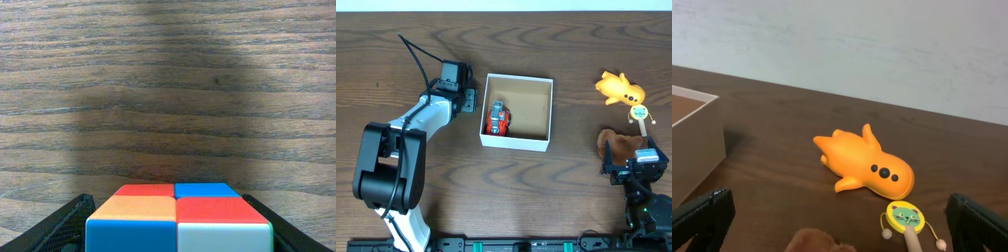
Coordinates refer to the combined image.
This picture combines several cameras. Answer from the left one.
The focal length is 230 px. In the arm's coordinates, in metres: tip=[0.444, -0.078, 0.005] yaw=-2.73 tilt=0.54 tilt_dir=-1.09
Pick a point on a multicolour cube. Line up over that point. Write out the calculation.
Multicolour cube: at (177, 213)
Where the gripper would land: (158, 207)
Error right in the picture: about 0.007 m
Error up in the picture: about 0.006 m, ignoring height (the point only appears below the landing spot because of the viewpoint)
Picture right, in the arm's axes = (cos(yaw), sin(yaw)) = (cos(-2.73), sin(-2.73)) = (-0.916, -0.400)
Picture up, in the arm's axes = (-sin(yaw), cos(yaw)) = (0.400, -0.916)
Move = error right * picture right + error up * picture up = 0.007 * (-0.916, -0.400) + 0.006 * (0.400, -0.916) = (-0.004, -0.008) m
New position = tip + move = (0.444, -0.078) + (-0.004, -0.008) = (0.440, -0.086) m
Distance to move = sqrt((-0.004)^2 + (-0.008)^2) = 0.009 m
Lined up to begin with (within 0.02 m)? 0.009 < 0.02, so yes
